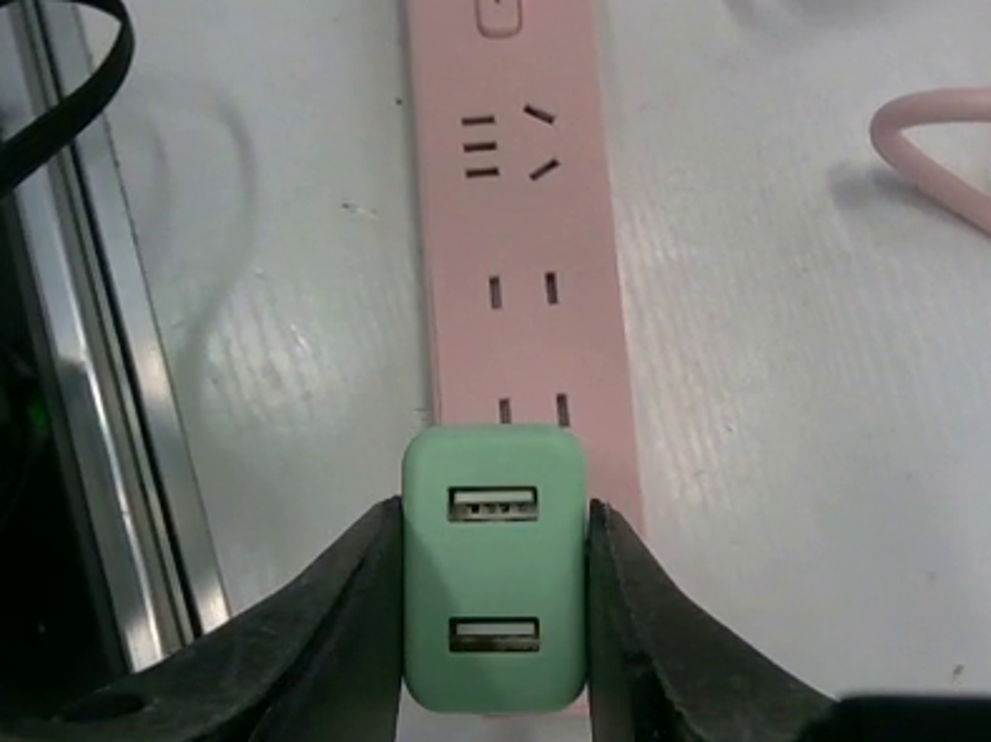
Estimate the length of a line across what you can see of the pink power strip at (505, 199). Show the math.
Real size ≈ 4.3 cm
Opposite edges: (423, 208), (608, 190)
Size in pixels = √((608 - 423)² + (208 - 190)²) = 186 px
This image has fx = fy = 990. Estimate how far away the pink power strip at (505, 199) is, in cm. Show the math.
Distance = focal length × real size / size in pixels = 990 × 4.3 / 186 = 22.9 cm
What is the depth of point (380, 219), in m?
0.25
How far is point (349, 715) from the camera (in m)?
0.07
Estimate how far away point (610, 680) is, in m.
0.08
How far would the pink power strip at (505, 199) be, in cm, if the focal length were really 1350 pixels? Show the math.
Distance = focal length × real size / size in pixels = 1350 × 4.3 / 186 = 31.2 cm
